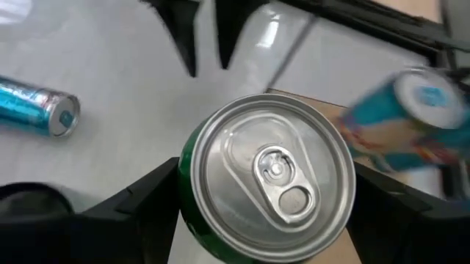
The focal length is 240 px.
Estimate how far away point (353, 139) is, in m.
0.220
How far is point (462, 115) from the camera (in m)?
0.180
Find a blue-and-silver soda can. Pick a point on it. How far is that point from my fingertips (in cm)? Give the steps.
Where the fingertips would meet: at (257, 173), depth ≈ 10.9 cm
Blue-and-silver soda can: at (415, 107), depth ≈ 17.1 cm
Forward = object depth − fingertip depth = 17.1 − 10.9 = 6.2 cm
Right of the fingertips ≈ 12.1 cm
Down from the fingertips ≈ -3.7 cm
Straight-line distance = √(forward² + right² + down²) = √(6.2² + 12.1² + (-3.7)²) = 14.1 cm
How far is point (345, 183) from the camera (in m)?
0.082
